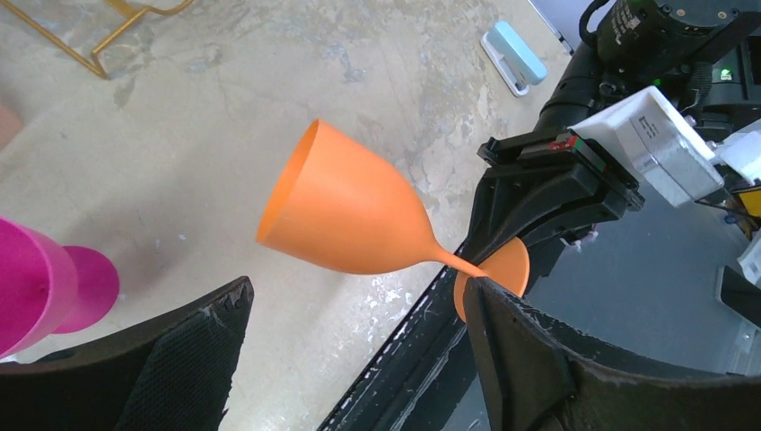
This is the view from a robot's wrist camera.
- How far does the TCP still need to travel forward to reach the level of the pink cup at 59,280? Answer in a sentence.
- The forward offset of the pink cup at 59,280 from the gripper's fingertips along the gripper's pointing direction is 34 millimetres.
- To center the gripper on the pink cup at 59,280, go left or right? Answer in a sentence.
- Relative to the end effector, the pink cup at 59,280 falls on the left.
